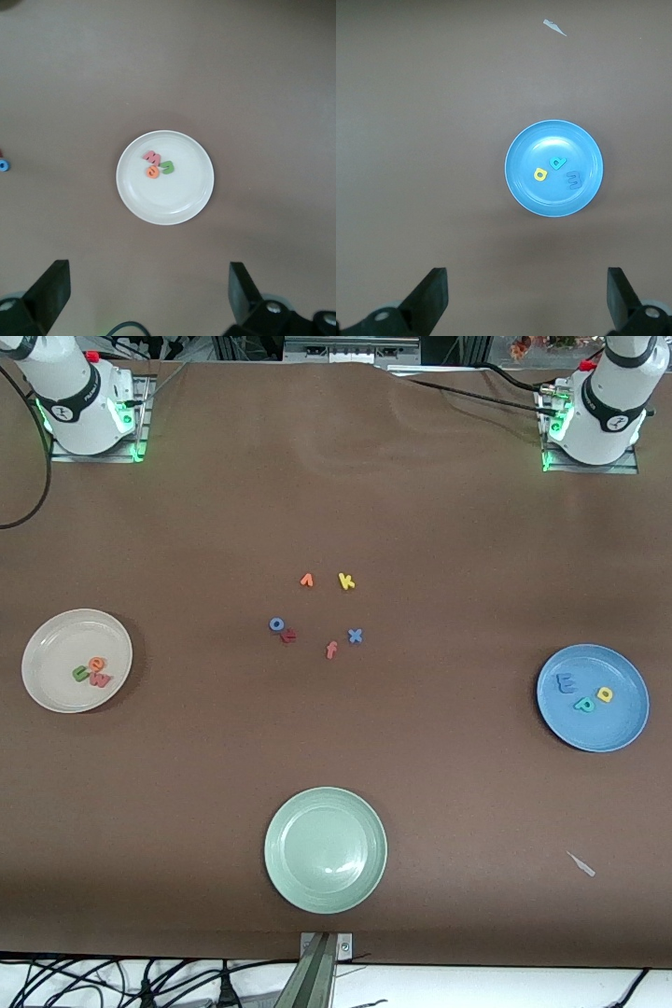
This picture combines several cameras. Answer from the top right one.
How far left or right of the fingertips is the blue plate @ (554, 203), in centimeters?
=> right by 2.8
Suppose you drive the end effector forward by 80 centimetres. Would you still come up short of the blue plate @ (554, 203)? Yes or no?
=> No.
